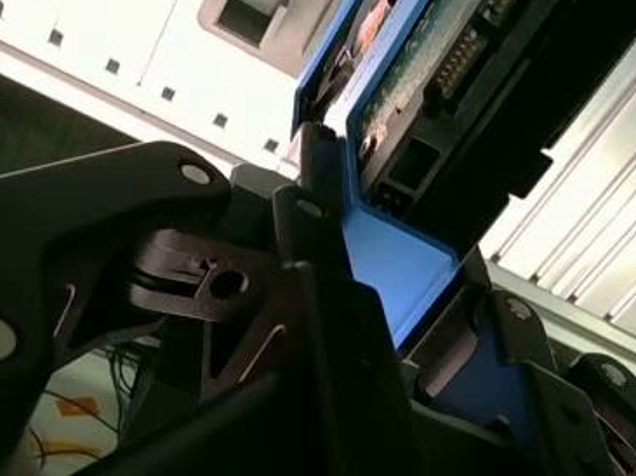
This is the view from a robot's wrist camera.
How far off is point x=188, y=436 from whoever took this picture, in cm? About 7 centimetres
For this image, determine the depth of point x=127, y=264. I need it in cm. About 11 centimetres
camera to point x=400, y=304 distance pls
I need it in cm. About 14 centimetres
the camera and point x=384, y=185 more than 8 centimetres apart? Yes
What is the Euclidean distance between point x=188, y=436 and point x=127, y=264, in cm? About 4 centimetres
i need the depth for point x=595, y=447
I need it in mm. About 92 millimetres
